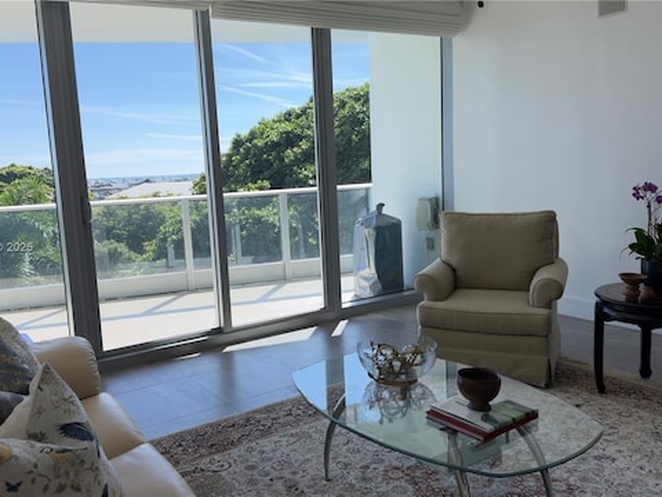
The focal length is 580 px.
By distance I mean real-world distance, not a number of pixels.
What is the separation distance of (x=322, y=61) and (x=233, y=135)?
89 centimetres

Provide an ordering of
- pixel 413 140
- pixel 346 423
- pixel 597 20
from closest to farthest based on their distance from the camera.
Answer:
pixel 346 423 < pixel 597 20 < pixel 413 140

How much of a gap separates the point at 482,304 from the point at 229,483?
5.33ft

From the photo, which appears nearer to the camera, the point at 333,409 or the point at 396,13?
the point at 333,409

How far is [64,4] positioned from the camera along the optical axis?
3.17 meters

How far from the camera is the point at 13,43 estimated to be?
3119 millimetres

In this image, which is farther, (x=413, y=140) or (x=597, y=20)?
(x=413, y=140)

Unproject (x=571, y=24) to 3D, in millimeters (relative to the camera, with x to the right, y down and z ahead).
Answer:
(1663, -1554, 4100)

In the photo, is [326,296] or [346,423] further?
[326,296]

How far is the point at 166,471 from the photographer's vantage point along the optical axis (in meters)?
1.44

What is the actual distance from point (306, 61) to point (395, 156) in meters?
1.15

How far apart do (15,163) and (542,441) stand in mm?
3002

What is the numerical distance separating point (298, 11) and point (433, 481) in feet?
9.97

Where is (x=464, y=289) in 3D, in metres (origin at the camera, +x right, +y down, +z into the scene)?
(0.79, 0.24, 3.50)

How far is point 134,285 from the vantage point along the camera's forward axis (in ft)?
12.1

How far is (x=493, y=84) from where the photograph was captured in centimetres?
462

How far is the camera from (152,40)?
355 centimetres

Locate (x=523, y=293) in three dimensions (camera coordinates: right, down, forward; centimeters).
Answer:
(108, 25, 333)

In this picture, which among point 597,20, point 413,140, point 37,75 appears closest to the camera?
point 37,75

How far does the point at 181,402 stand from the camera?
295 cm

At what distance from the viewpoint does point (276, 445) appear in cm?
246

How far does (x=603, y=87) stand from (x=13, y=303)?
4016 mm

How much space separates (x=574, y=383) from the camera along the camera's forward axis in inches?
121
